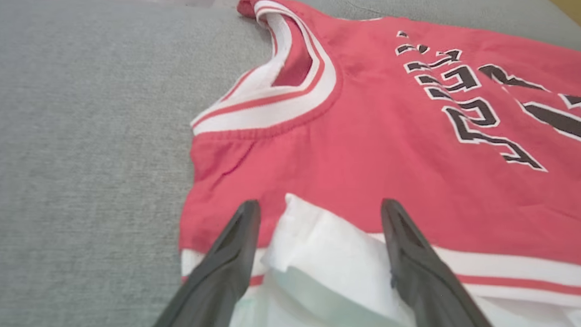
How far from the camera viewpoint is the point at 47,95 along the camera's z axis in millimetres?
166

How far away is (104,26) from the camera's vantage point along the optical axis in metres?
0.231

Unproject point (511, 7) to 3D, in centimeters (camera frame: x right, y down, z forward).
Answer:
(38.5, -27.4, 50.7)

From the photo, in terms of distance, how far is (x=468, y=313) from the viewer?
0.060 meters

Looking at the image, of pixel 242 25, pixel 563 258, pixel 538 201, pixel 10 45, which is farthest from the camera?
pixel 242 25

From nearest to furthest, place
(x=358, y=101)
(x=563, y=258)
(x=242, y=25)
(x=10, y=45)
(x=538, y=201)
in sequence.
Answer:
(x=563, y=258) → (x=538, y=201) → (x=358, y=101) → (x=10, y=45) → (x=242, y=25)

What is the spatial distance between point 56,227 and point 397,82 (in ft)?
0.609

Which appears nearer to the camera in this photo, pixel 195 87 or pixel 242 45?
pixel 195 87

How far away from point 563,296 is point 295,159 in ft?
0.379

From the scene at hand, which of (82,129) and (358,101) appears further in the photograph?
(358,101)

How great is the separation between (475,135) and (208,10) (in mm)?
238

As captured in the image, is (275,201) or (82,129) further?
(82,129)

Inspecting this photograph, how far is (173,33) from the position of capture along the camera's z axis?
0.764 ft

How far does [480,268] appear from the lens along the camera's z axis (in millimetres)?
107

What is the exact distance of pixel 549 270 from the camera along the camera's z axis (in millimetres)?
101

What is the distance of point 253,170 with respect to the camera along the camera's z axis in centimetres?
13.2

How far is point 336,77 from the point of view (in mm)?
187

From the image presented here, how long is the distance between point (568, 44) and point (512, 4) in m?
0.121

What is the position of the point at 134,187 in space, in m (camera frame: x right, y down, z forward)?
(-0.064, 0.010, 0.130)

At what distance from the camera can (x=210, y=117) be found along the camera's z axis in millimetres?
146

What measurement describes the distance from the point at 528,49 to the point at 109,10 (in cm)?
36.4

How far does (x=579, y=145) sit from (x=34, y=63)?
1.088 ft

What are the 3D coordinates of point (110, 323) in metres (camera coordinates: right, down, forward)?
(-0.057, 0.050, 0.096)
